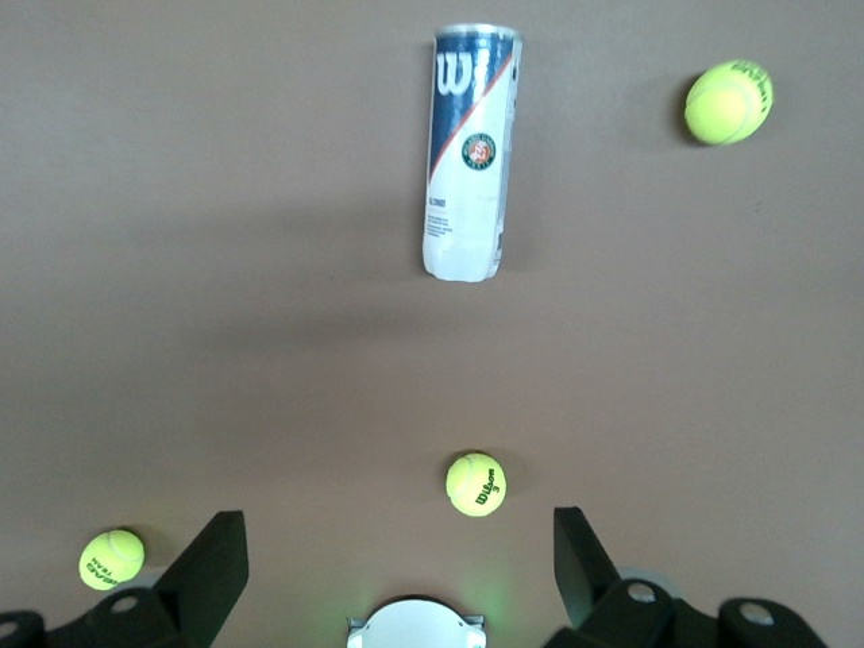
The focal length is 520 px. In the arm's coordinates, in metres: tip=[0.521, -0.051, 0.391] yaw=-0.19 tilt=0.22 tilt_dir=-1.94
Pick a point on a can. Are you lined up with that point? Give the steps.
Can: pixel (478, 57)
Spot straight below the gripper: (434, 269)
Error right in the image ≈ 0.037 m
Error up in the image ≈ 0.176 m
Image right, in the arm's axes = (cos(yaw), sin(yaw)) = (cos(-0.19), sin(-0.19)) = (0.982, -0.189)
Image up, in the arm's axes = (-sin(yaw), cos(yaw)) = (0.189, 0.982)
Move = error right * image right + error up * image up = 0.037 * (0.982, -0.189) + 0.176 * (0.189, 0.982) = (0.070, 0.166) m
Target = tip + move = (0.521, -0.051) + (0.070, 0.166) = (0.591, 0.115) m
Distance to move = sqrt(0.070^2 + 0.166^2) = 0.180 m
Lined up (within 0.02 m)? 0.180 >= 0.02, so no
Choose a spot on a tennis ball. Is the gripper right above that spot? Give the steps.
Tennis ball: pixel (731, 100)
Spot straight below the gripper: (434, 269)
Error right in the image ≈ 0.250 m
Error up in the image ≈ 0.144 m
Image right, in the arm's axes = (cos(yaw), sin(yaw)) = (cos(-0.19), sin(-0.19)) = (0.982, -0.189)
Image up, in the arm's axes = (-sin(yaw), cos(yaw)) = (0.189, 0.982)
Move = error right * image right + error up * image up = 0.250 * (0.982, -0.189) + 0.144 * (0.189, 0.982) = (0.273, 0.094) m
Target = tip + move = (0.521, -0.051) + (0.273, 0.094) = (0.794, 0.043) m
Distance to move = sqrt(0.273^2 + 0.094^2) = 0.289 m
Lined up (within 0.02 m)? 0.289 >= 0.02, so no
